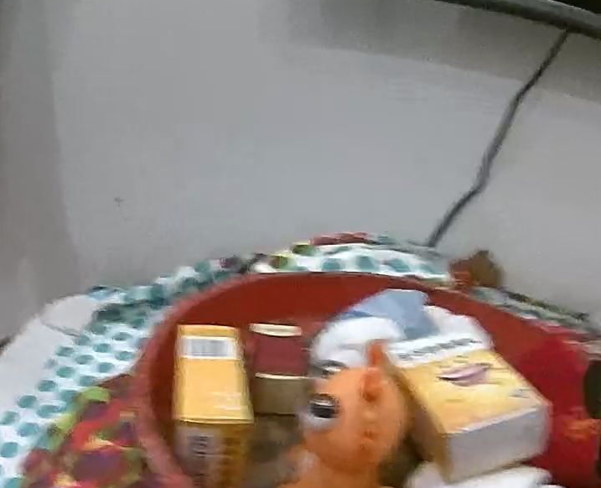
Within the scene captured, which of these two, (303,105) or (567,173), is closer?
(567,173)

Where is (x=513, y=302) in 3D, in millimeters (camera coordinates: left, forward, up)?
(-232, 530, -56)

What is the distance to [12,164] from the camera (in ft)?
2.628

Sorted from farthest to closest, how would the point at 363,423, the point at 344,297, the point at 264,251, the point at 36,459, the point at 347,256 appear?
the point at 264,251 → the point at 347,256 → the point at 344,297 → the point at 36,459 → the point at 363,423

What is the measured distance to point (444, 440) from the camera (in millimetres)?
194

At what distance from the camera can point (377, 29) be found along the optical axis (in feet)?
1.818

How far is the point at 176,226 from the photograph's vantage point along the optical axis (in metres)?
0.712

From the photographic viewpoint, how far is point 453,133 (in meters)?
0.554

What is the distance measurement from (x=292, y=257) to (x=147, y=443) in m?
0.332

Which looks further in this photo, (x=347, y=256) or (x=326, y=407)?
(x=347, y=256)

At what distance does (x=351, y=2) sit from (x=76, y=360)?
0.528 metres

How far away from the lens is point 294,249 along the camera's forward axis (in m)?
0.537

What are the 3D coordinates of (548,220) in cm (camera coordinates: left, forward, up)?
(-27.5, 53.6, 3.8)

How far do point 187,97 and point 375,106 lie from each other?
247 mm

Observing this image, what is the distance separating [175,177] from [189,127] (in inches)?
2.88

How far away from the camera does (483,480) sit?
0.636 ft

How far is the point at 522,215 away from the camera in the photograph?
0.546 m

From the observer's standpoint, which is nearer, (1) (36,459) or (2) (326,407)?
(2) (326,407)

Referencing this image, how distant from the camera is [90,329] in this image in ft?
2.104

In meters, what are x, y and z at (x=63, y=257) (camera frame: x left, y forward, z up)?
(0.396, 0.808, -0.007)

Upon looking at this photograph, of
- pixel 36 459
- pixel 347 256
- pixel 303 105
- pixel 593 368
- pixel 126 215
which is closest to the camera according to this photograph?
pixel 593 368

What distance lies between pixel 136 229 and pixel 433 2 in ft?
1.655

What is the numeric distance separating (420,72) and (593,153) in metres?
0.208
